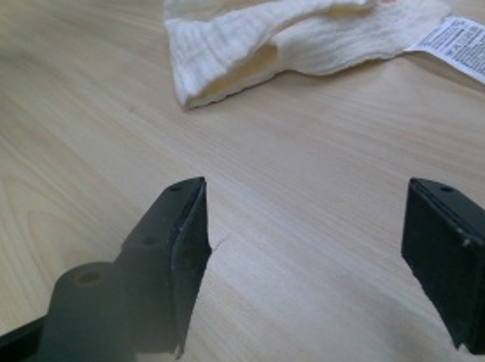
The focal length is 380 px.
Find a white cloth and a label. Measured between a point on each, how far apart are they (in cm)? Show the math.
White cloth: pixel (258, 23), depth ≈ 20.7 cm
Label: pixel (475, 46), depth ≈ 19.5 cm
Offset in the image plane ≈ 11.3 cm
Depth offset = 20.7 − 19.5 = 1.2 cm
Total distance = √(offset in the image plane² + depth offset²) = √(11.3² + 1.2²) = 11.4 cm
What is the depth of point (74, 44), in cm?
31.0
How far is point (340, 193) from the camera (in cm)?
16.5
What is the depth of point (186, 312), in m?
0.077
